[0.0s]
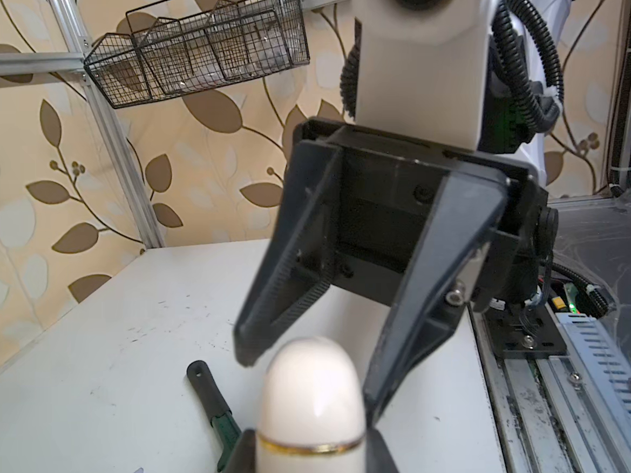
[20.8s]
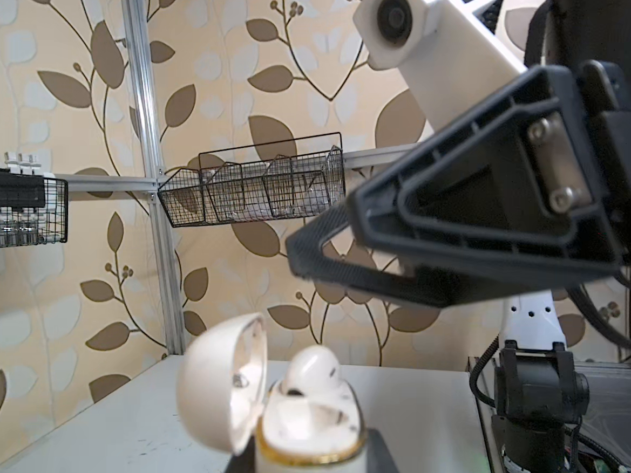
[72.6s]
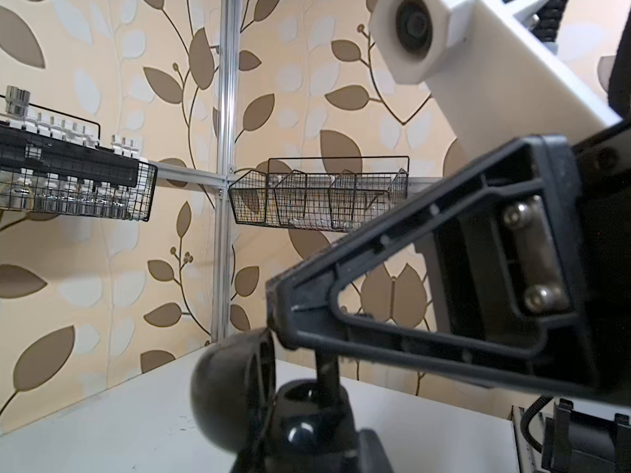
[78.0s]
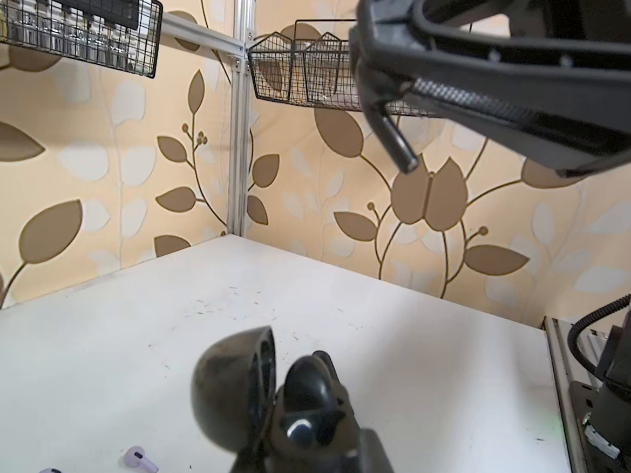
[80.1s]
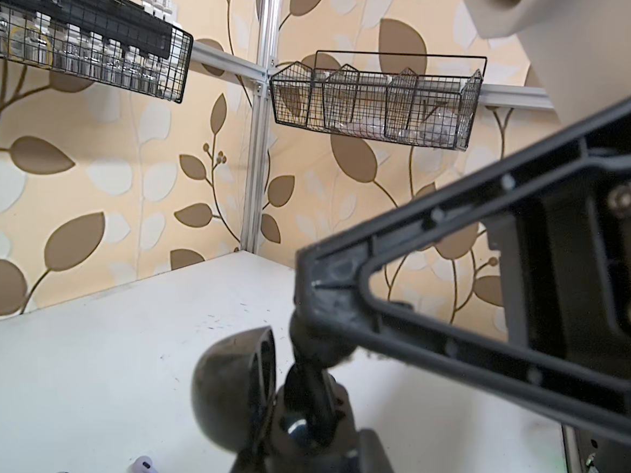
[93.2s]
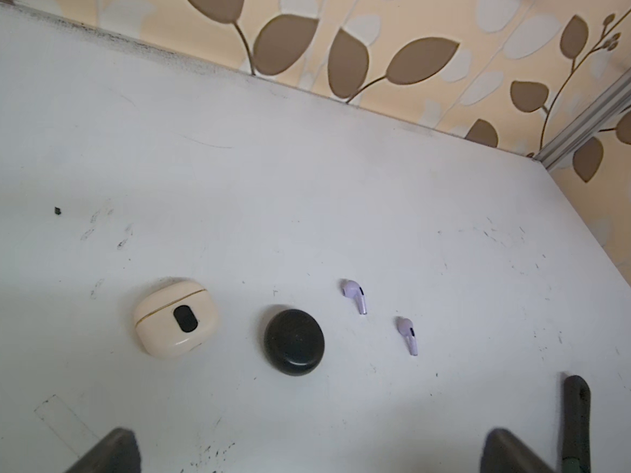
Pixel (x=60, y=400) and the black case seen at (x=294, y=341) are 15.1 cm apart.
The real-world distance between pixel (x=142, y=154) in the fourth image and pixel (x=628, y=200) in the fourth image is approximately 84.8 cm.
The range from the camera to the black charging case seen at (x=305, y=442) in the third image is 7.6 cm.
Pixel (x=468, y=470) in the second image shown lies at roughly 44.9 cm from the camera.
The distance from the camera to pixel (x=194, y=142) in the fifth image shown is 77.2 cm.
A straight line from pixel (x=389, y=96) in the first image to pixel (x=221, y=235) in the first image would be 81.8 cm long.
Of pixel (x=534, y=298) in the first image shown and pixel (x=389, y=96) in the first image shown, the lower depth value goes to pixel (x=389, y=96) in the first image shown.
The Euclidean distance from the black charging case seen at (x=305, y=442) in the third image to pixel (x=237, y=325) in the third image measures 97.1 cm.
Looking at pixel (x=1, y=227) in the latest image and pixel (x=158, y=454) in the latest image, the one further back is pixel (x=1, y=227) in the latest image.
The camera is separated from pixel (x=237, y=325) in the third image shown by 100.3 cm.
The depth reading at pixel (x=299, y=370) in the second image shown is 8.1 cm.
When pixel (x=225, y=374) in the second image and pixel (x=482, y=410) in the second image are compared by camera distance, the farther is pixel (x=482, y=410) in the second image.
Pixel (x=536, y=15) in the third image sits 14.2 cm from the camera.
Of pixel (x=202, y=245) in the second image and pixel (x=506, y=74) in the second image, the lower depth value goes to pixel (x=506, y=74) in the second image.
